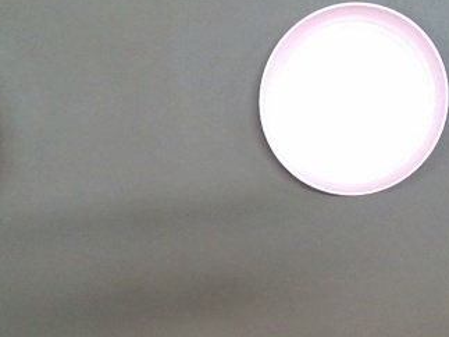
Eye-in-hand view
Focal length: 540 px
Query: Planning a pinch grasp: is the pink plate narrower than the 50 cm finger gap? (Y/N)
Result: Y
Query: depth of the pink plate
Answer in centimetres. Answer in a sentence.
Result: Measured from the camera, the pink plate is 57.2 cm away.
